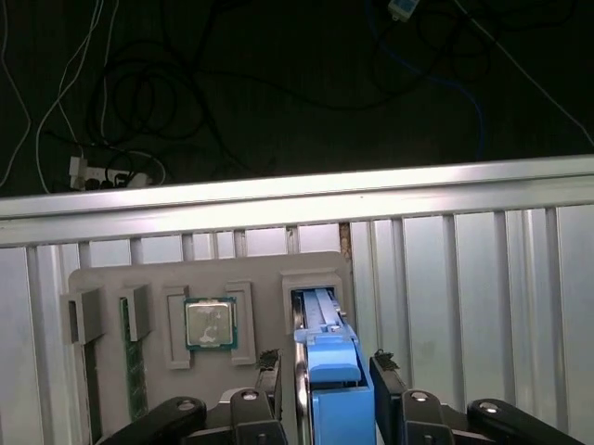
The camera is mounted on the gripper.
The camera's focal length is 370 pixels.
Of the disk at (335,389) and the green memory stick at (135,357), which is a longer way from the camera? the green memory stick
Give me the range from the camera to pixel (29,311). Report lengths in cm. 27 centimetres
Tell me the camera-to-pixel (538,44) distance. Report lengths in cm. 107 centimetres
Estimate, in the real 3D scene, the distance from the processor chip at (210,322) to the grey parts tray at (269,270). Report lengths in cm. 5 centimetres
